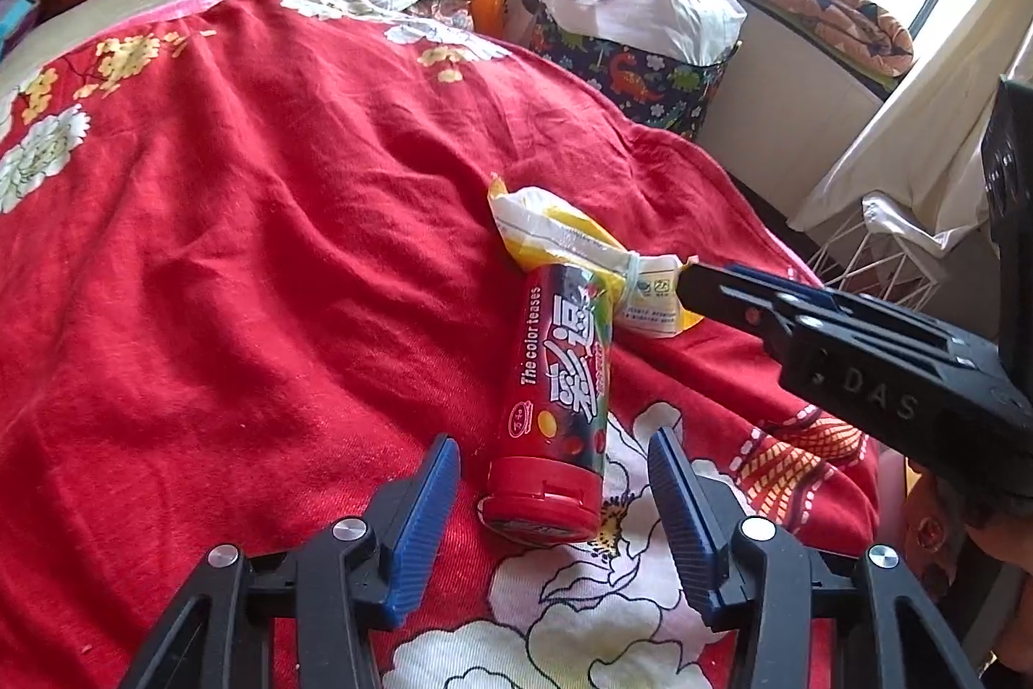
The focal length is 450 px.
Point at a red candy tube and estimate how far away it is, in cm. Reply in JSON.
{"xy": [546, 470], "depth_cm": 11.5}
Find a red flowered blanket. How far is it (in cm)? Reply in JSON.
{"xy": [245, 277], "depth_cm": 12.9}
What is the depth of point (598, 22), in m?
0.807
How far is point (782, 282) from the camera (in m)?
0.147
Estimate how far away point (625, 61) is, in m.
0.870
